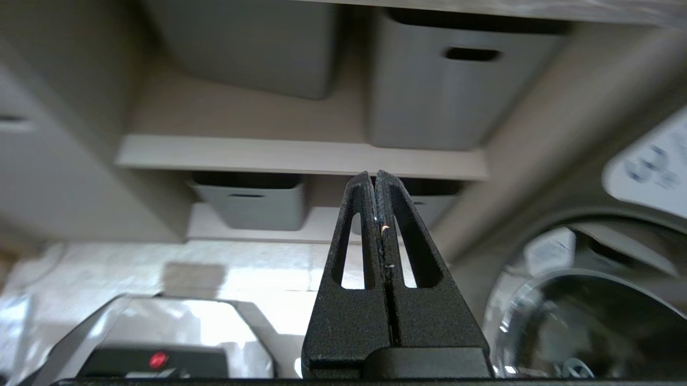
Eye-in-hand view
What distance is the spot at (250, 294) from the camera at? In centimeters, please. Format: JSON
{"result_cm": 99.2}
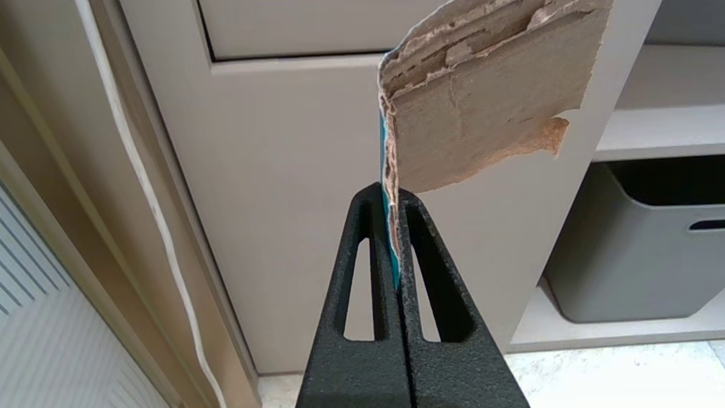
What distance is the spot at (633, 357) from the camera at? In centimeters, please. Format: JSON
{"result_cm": 79.9}
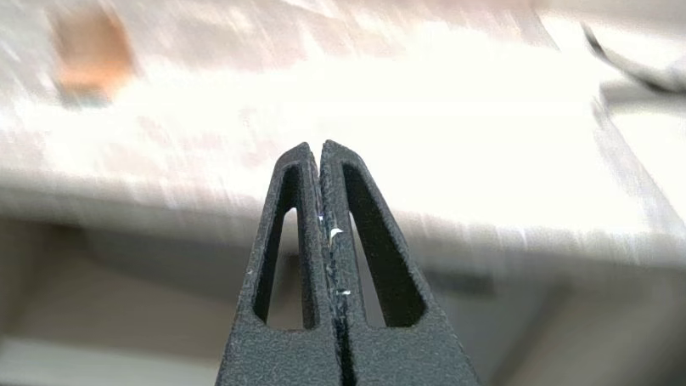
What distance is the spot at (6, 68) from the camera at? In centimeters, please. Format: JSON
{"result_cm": 54.0}
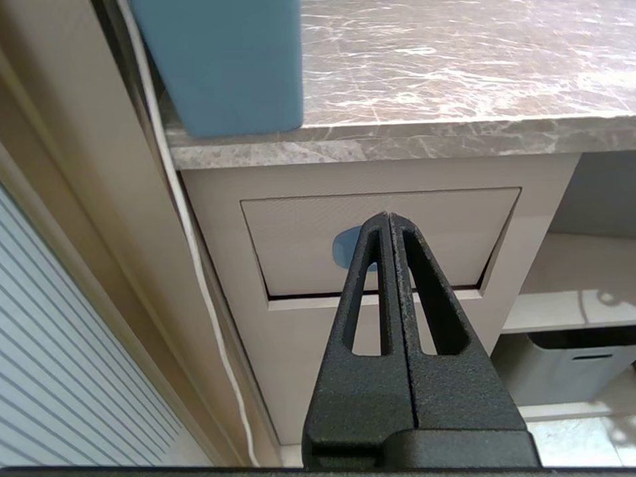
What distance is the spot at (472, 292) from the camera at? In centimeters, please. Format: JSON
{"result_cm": 60.6}
